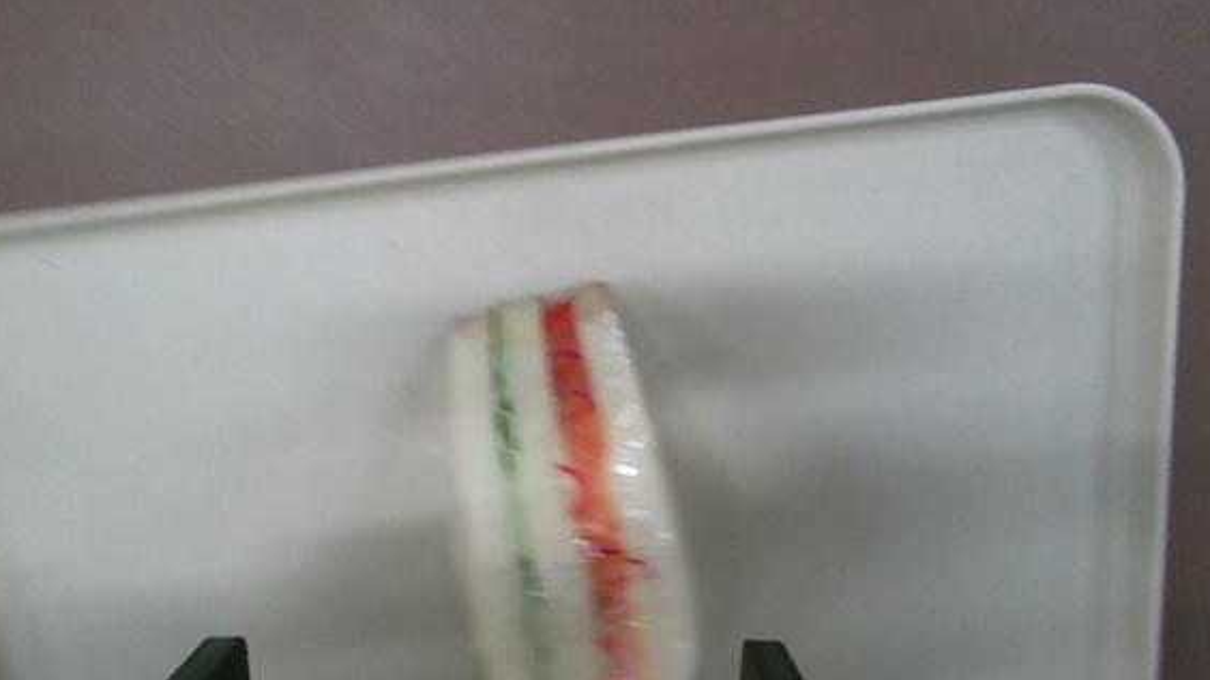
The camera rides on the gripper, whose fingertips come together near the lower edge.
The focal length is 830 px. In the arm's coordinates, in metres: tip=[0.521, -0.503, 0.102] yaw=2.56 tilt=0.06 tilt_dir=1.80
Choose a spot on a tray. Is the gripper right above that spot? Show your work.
Tray: at (902, 286)
Where the gripper would land: (504, 589)
Error right in the image ≈ 0.119 m
Error up in the image ≈ 0.061 m
Image right, in the arm's axes = (cos(yaw), sin(yaw)) = (cos(2.56), sin(2.56)) = (-0.836, 0.549)
Image up, in the arm's axes = (-sin(yaw), cos(yaw)) = (-0.549, -0.836)
Move = error right × image right + error up × image up = 0.119 × (-0.836, 0.549) + 0.061 × (-0.549, -0.836) = (-0.133, 0.014) m
New position = tip + move = (0.521, -0.503) + (-0.133, 0.014) = (0.388, -0.489) m
Length of the move = √((-0.133)² + 0.014²) = 0.134 m
Lined up (within 0.02 m)? 0.134 ≥ 0.02, so no
